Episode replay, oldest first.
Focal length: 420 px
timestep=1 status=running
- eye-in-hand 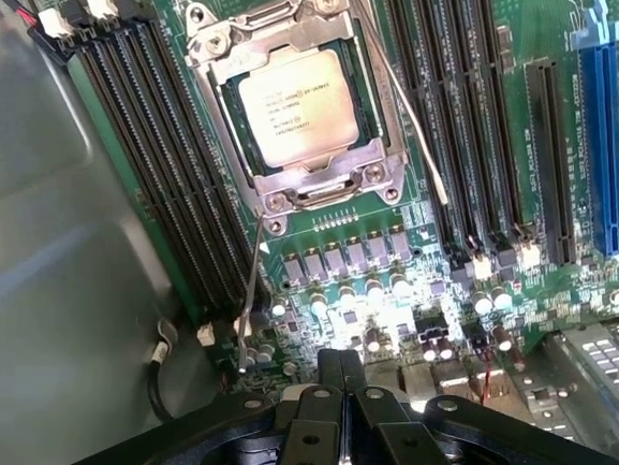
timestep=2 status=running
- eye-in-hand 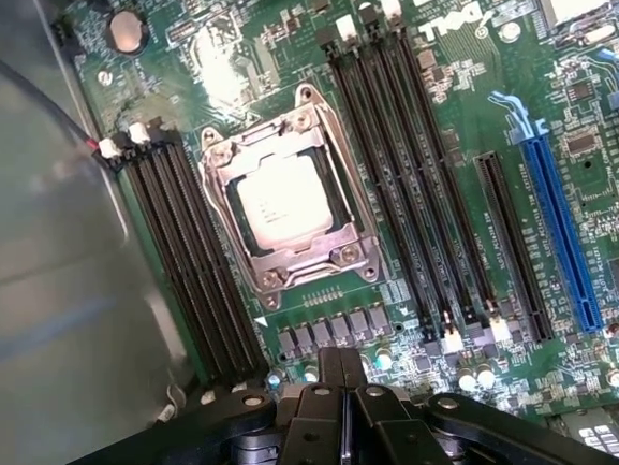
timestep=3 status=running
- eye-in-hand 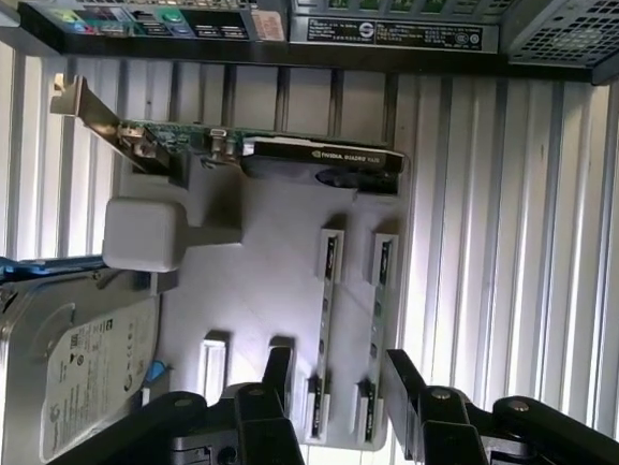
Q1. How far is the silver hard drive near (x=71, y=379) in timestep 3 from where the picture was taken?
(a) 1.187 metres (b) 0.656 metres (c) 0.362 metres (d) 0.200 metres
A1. (d) 0.200 metres

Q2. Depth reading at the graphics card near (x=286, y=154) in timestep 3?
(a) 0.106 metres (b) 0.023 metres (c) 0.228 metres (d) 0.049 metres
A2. (c) 0.228 metres

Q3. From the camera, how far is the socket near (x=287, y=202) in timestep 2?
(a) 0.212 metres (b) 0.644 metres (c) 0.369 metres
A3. (a) 0.212 metres

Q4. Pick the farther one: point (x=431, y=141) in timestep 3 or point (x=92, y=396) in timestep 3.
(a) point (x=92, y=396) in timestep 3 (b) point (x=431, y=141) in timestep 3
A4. (b) point (x=431, y=141) in timestep 3

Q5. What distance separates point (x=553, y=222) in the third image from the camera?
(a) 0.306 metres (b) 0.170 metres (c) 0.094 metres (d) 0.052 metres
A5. (a) 0.306 metres

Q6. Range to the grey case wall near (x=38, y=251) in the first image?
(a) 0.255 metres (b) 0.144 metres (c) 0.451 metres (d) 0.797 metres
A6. (b) 0.144 metres

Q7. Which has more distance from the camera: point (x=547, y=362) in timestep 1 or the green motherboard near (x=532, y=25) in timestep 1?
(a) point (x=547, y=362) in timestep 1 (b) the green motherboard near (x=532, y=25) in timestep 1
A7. (a) point (x=547, y=362) in timestep 1

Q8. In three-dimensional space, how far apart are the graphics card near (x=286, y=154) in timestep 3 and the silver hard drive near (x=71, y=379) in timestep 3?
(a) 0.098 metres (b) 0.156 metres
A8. (b) 0.156 metres

